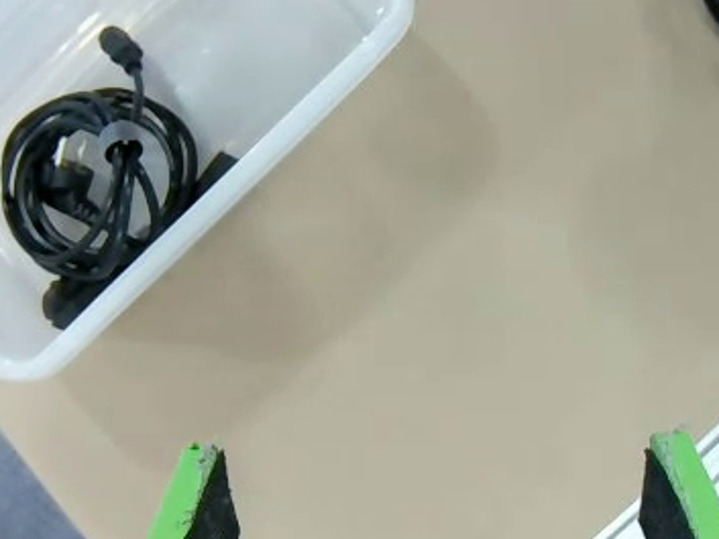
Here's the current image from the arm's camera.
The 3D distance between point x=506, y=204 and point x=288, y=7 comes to 203 millimeters.
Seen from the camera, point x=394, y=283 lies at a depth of 489 millimeters.
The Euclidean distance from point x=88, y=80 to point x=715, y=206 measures 455 millimeters.
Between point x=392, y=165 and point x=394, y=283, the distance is 79 millimeters.
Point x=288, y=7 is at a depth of 490 millimeters.
